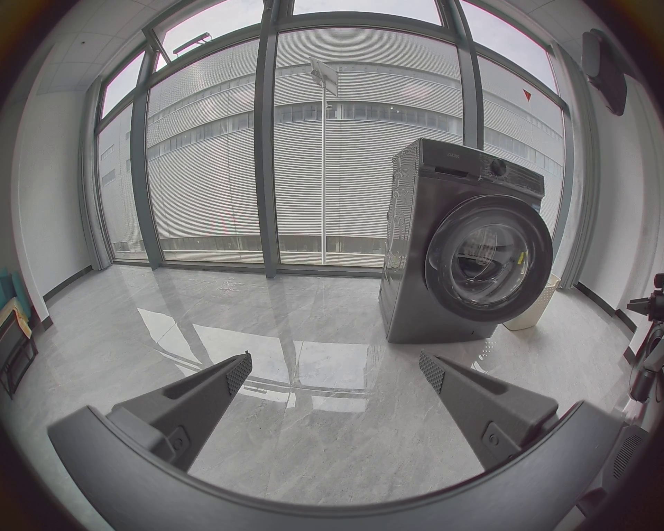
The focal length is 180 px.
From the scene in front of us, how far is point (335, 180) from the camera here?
1202mm

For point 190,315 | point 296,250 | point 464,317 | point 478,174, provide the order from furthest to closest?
1. point 296,250
2. point 190,315
3. point 464,317
4. point 478,174

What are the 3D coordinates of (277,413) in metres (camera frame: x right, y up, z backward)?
(-0.179, -0.508, -0.487)

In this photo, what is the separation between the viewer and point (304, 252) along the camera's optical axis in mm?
1447

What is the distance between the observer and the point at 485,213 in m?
0.49

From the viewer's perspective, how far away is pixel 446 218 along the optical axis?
518 millimetres

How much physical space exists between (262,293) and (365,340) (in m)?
0.75

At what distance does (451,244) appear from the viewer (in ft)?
1.82

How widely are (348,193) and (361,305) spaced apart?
2.558 feet

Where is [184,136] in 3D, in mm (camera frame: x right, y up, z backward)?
(-1233, 1080, -1039)

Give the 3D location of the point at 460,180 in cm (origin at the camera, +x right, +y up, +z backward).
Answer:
(41.0, 26.5, -45.8)

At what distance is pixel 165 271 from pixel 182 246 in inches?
13.29

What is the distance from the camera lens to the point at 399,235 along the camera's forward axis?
68.8cm

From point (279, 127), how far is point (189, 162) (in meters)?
0.83

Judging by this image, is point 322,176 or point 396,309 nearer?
point 396,309

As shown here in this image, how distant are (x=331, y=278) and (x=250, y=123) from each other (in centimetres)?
130.7

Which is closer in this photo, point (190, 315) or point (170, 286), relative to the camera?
point (190, 315)

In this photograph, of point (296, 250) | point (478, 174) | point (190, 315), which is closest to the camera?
point (478, 174)

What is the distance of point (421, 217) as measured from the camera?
0.53m

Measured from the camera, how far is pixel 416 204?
517 millimetres

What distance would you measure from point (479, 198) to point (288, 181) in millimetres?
1168

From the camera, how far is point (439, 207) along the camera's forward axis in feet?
1.67

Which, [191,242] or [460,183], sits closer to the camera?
[460,183]
